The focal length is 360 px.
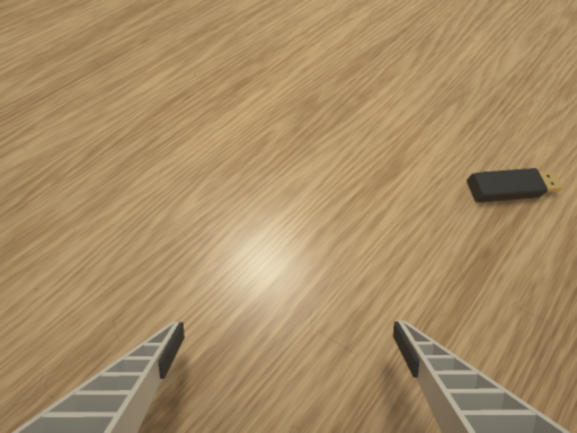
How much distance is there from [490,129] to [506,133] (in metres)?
0.010

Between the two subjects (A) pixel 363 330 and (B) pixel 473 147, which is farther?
(B) pixel 473 147

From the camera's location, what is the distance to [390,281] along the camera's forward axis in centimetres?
17.9

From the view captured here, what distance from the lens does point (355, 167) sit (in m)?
0.210

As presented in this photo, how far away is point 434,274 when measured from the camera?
18.2 cm

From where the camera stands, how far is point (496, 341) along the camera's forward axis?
6.62 inches

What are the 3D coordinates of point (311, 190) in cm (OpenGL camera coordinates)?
(1.3, 1.5, -20.1)

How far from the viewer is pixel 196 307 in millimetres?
166

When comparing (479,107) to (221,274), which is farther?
(479,107)

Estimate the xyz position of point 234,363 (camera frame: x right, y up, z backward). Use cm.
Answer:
(-2.4, -6.5, -15.6)

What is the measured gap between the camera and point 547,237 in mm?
196

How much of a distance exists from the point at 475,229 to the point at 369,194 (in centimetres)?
6.1

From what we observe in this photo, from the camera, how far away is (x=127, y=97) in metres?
0.224

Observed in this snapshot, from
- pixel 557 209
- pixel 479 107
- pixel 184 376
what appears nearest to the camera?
pixel 184 376

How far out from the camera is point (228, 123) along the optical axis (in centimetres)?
21.9

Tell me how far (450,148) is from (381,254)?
8.9 cm

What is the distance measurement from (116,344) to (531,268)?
208 millimetres
